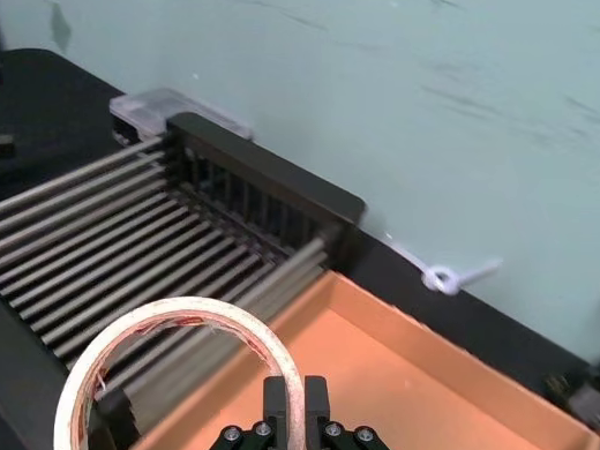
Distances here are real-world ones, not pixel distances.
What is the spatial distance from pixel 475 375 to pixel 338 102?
258mm

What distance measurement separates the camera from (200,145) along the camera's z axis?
415mm

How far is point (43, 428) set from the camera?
194 millimetres

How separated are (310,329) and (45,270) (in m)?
0.226

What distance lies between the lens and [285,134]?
488 mm

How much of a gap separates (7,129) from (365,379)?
0.529 meters

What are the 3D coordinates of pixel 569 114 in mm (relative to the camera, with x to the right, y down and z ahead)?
(173, -71, 303)

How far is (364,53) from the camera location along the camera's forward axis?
0.385 meters

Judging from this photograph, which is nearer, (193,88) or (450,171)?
(450,171)

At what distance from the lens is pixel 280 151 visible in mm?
506

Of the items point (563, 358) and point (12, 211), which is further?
point (563, 358)

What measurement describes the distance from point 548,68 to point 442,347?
19.6cm

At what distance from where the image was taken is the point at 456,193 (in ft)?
1.248

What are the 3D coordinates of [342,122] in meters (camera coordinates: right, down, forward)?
(0.039, -0.095, 0.431)

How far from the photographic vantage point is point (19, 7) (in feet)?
2.651

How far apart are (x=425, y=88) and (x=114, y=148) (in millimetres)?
374

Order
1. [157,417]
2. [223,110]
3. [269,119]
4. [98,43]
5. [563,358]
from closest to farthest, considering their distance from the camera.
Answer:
1. [157,417]
2. [563,358]
3. [269,119]
4. [223,110]
5. [98,43]

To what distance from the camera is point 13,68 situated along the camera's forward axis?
70.6cm

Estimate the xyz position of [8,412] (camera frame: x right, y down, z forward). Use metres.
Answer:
(-0.135, 0.087, 0.199)

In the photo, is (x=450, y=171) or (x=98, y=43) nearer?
(x=450, y=171)

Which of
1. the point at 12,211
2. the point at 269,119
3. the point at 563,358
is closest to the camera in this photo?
the point at 12,211

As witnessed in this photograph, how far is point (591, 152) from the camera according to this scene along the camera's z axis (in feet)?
0.995

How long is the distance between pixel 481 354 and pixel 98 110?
0.560m
